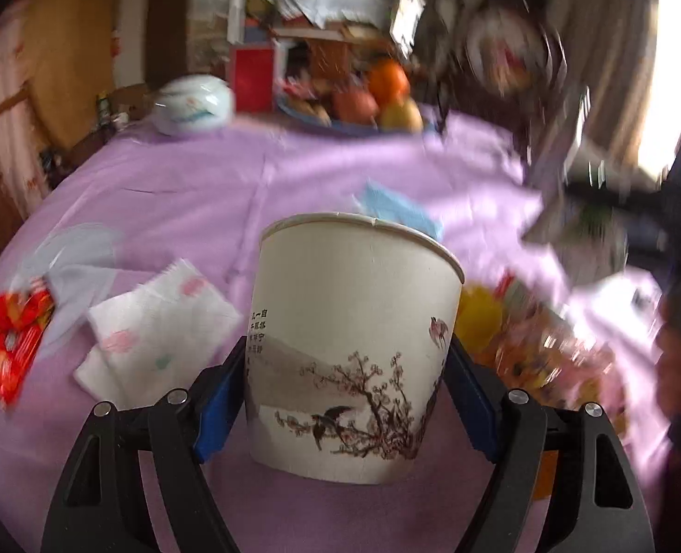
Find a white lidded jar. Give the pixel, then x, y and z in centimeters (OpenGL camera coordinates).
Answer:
(195, 104), at (-21.9, 25.2, -32.9)

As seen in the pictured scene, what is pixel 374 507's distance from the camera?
0.340 ft

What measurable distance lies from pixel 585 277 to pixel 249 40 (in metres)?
5.488

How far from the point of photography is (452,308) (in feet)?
0.326

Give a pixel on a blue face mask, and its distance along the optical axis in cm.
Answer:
[394, 209], 21.6 cm

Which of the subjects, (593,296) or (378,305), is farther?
(593,296)

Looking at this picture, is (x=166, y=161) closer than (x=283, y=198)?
No

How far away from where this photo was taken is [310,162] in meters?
0.324

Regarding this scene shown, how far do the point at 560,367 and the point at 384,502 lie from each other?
111mm

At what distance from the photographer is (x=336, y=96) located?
1.365 feet

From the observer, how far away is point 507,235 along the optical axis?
0.282m

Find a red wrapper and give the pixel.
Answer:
(9,339)

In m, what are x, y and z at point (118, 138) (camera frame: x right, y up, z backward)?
(-0.399, 0.239, -0.348)

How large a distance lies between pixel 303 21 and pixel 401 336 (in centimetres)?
537.5

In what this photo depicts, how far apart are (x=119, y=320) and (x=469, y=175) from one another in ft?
1.480

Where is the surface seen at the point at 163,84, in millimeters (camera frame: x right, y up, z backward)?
(-1404, 1473, -1536)

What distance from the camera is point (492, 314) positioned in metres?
0.154

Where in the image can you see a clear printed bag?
(548,362)

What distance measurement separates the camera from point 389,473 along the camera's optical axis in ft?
0.243

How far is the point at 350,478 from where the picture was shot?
0.229 feet

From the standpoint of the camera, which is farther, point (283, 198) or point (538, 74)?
point (538, 74)

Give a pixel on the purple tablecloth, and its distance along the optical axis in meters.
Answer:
[237, 190], 0.267 meters

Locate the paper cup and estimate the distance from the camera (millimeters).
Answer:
(354, 339), 80 millimeters
